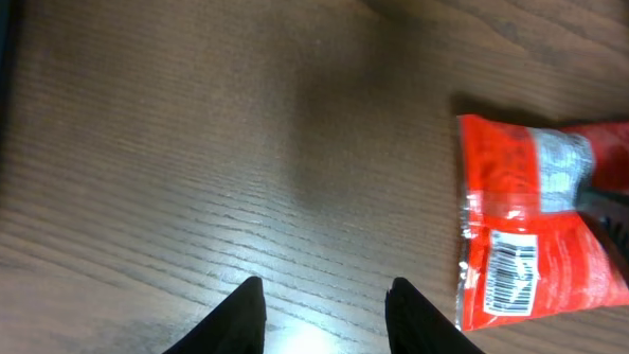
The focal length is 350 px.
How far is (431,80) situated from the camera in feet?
0.615

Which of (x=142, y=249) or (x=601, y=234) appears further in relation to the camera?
(x=142, y=249)

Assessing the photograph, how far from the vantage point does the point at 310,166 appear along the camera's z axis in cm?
19.0

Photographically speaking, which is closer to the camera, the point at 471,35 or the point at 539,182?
the point at 539,182

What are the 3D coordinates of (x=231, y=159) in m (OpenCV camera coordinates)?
(-0.045, -0.010, 0.190)

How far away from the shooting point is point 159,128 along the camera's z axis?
18.8 cm

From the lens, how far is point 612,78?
7.41 inches

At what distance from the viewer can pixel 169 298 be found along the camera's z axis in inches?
7.66

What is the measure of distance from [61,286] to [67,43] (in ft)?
0.436

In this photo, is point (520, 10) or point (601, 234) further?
point (520, 10)

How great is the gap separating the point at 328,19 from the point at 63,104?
0.495 feet

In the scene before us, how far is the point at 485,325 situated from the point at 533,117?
11.9 cm

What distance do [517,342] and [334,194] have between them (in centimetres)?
14.0

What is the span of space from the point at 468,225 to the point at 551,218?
0.125 feet

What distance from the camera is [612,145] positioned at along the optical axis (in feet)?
0.553

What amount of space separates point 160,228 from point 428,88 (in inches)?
6.58

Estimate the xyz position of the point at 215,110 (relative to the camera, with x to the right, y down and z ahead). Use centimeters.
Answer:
(-5.4, -3.6, 18.8)

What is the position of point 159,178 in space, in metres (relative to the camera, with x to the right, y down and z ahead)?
(-0.085, 0.001, 0.190)

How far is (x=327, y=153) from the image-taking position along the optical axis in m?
0.190

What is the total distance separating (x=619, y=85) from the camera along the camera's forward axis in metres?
0.188

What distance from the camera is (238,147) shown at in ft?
0.621
